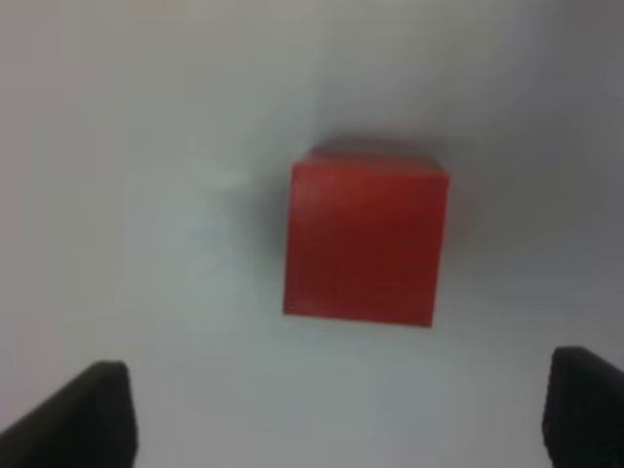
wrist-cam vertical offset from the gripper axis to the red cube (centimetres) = up 1.4
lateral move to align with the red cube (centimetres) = right 0.9
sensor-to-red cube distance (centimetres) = 15.3
